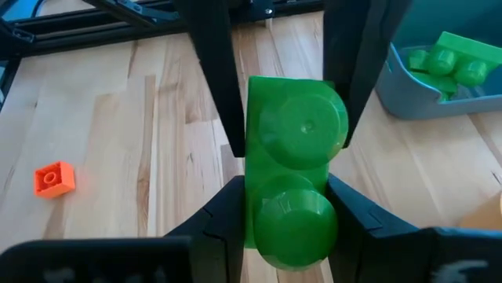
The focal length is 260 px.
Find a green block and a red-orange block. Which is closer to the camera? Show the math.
Green block: at (296, 128), depth ≈ 8.1 cm
Red-orange block: at (55, 176), depth ≈ 28.8 cm
Depths: 8.1 < 28.8
Closer to the camera: green block
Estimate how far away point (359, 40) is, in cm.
8.7
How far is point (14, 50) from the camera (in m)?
0.411
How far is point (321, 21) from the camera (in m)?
0.417
